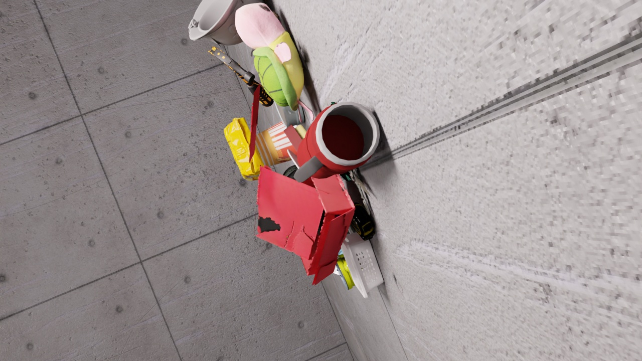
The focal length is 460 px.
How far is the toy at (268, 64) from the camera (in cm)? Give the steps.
Edge pixels: (249, 3), (298, 110)
Physical span ≈ 21.7 cm
Span in the image = √((298 - 249)² + (110 - 3)²) = 118 px
Distance from the camera = focal length · physical span / span in the image = 460 · 21.7 / 118 = 84.6 cm
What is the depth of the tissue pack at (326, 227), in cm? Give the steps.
Edge pixels: (279, 245), (352, 204)
Physical span ≈ 20.8 cm
Span in the image = √((352 - 279)² + (245 - 204)²) = 84 px
Distance from the camera = focal length · physical span / span in the image = 460 · 20.8 / 84 = 113.9 cm
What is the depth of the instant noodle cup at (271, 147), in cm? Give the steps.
Edge pixels: (253, 157), (290, 142)
Physical span ≈ 11.3 cm
Span in the image = √((290 - 253)² + (157 - 142)²) = 40 px
Distance from the camera = focal length · physical span / span in the image = 460 · 11.3 / 40 = 129.9 cm
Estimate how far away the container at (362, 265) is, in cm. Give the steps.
Edge pixels: (347, 234), (369, 292)
Physical span ≈ 12.8 cm
Span in the image = √((369 - 347)² + (292 - 234)²) = 62 px
Distance from the camera = focal length · physical span / span in the image = 460 · 12.8 / 62 = 95.0 cm
